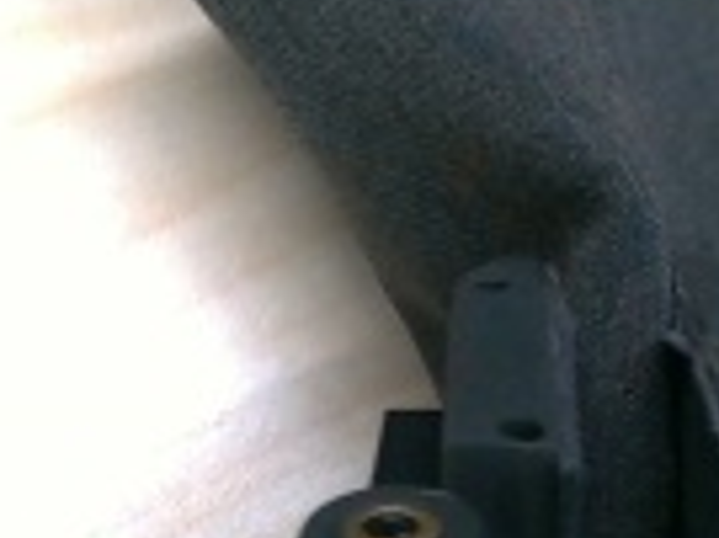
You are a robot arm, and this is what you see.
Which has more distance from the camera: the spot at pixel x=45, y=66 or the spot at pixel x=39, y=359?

the spot at pixel x=45, y=66

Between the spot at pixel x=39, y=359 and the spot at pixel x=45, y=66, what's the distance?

42 millimeters

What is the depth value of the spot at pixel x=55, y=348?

132 millimeters

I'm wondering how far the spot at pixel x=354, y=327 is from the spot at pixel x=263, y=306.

13 millimeters

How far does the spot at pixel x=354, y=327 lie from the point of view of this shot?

130 millimeters

